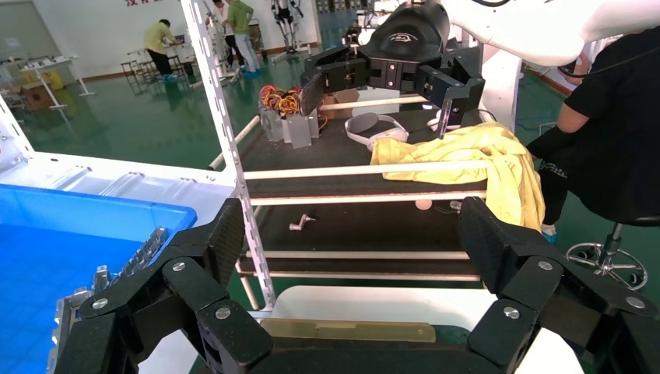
From the side cart located at (342, 168) to point (135, 17) it is 23.7 ft.
From point (189, 170) to point (437, 155) it is 2.7 ft.
From point (34, 292) to point (307, 217) it is 4.4 ft.
